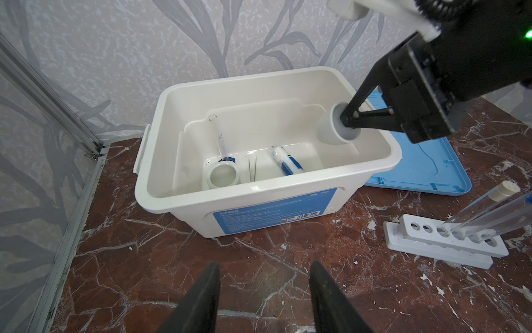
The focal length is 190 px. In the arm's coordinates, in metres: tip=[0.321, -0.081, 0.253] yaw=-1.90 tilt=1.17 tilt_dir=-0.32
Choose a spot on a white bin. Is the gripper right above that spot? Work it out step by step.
White bin: pixel (268, 108)
Spot straight below the gripper: (266, 315)
Error right in the picture ≈ 0.011 m
Error up in the picture ≈ 0.320 m
Picture right, in the arm's axes = (cos(yaw), sin(yaw)) = (cos(-1.90), sin(-1.90)) = (-0.323, -0.946)
Picture up, in the arm's axes = (-sin(yaw), cos(yaw)) = (0.946, -0.323)
Move = error right × picture right + error up × picture up = 0.011 × (-0.323, -0.946) + 0.320 × (0.946, -0.323) = (0.299, -0.114) m
Goal = tip + move = (0.321, -0.081) + (0.299, -0.114) = (0.620, -0.195) m
Distance to move = √(0.299² + (-0.114)²) = 0.320 m
Lined up (within 0.02 m)? 0.320 ≥ 0.02, so no
